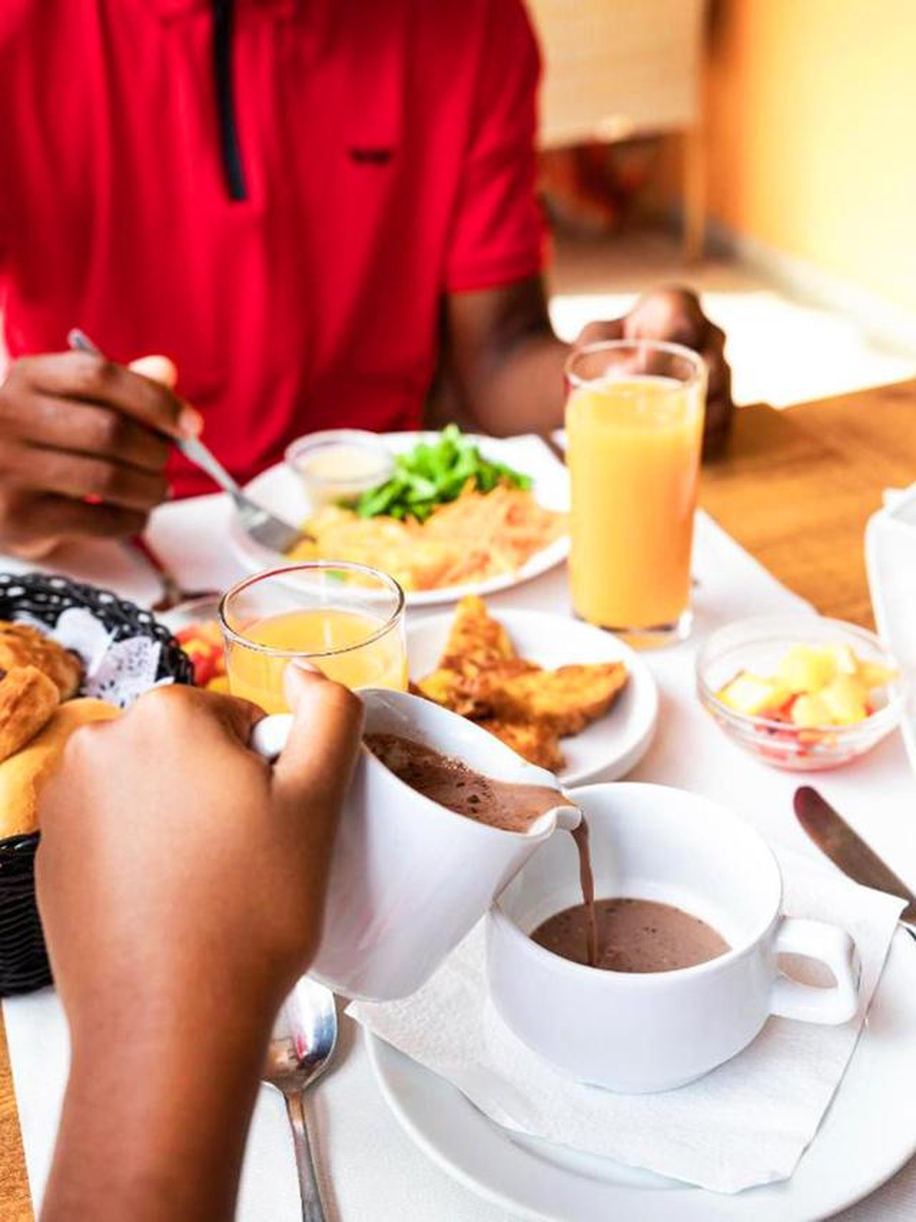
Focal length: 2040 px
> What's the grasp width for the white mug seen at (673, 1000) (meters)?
0.101 meters
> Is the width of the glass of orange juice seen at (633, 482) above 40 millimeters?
yes
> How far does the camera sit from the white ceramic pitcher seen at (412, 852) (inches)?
24.5 inches
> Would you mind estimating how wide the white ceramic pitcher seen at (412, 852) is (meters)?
0.090 meters
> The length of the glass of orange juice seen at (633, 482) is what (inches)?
5.6 inches
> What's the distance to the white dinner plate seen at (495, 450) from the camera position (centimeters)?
116.0 centimeters
